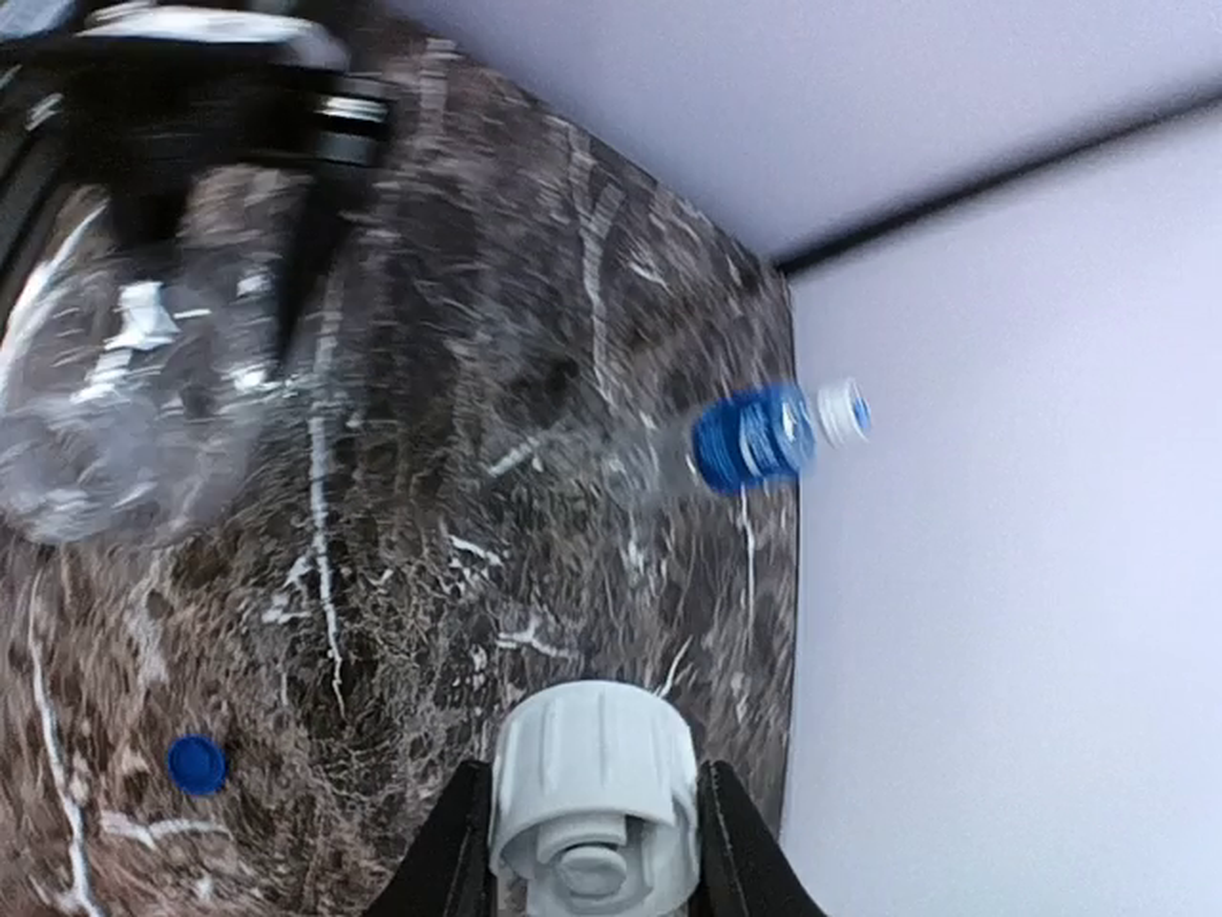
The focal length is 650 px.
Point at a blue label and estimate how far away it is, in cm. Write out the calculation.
Location: (753, 438)
Edges: (741, 392), (763, 481)
Size in the image = sqrt((763 - 741)^2 + (481 - 392)^2) = 92 px
Physical size: about 5.9 cm
Distance from the camera = focal length * physical size / size in the image = 650 * 5.9 / 92 = 41.7 cm
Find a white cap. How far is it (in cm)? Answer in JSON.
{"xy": [842, 409], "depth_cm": 37.2}
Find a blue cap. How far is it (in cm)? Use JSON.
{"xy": [197, 759], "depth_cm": 27.4}
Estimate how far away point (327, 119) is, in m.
0.163
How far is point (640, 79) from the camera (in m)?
0.574
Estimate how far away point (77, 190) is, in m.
0.278
